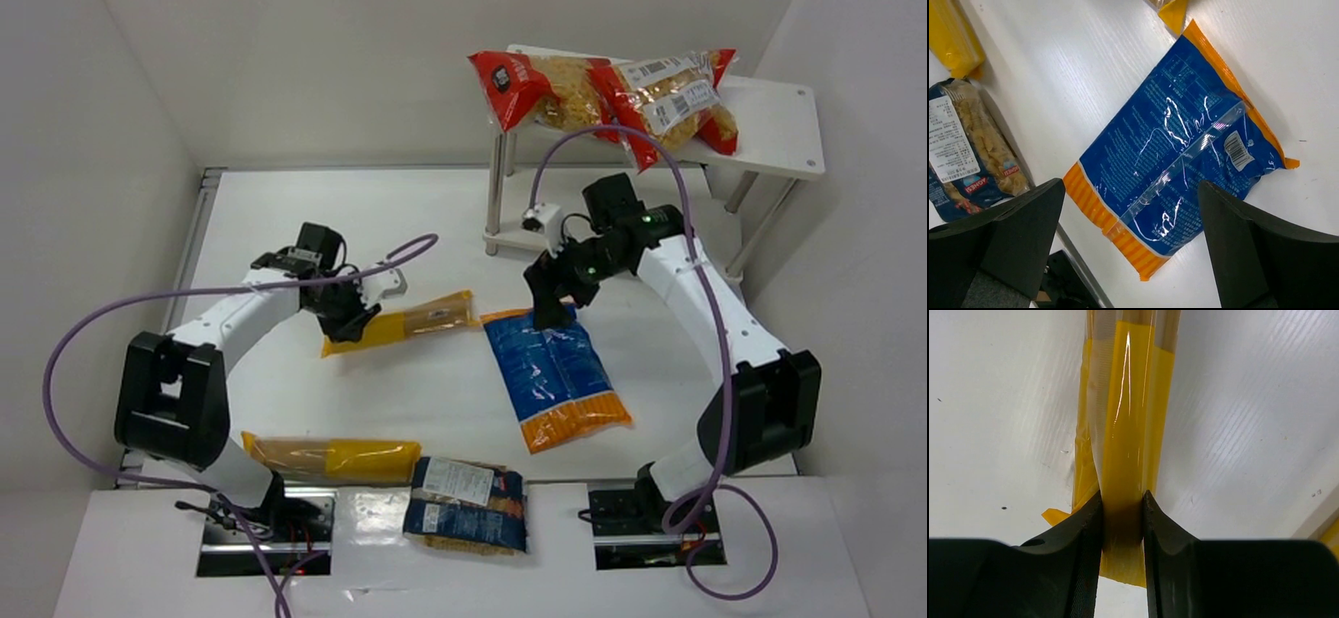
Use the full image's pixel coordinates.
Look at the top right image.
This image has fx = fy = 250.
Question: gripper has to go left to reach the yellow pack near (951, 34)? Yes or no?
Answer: yes

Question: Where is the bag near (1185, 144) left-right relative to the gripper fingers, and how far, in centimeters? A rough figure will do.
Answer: 5cm right, more or less.

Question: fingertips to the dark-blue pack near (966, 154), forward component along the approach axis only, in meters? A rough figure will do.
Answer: About 0.12m along the axis.

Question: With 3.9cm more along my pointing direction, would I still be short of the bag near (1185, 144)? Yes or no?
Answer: yes

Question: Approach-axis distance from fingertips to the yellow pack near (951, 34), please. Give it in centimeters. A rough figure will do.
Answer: 23cm from the fingertips.

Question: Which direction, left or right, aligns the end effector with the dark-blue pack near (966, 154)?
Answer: Pretty sure it's left.

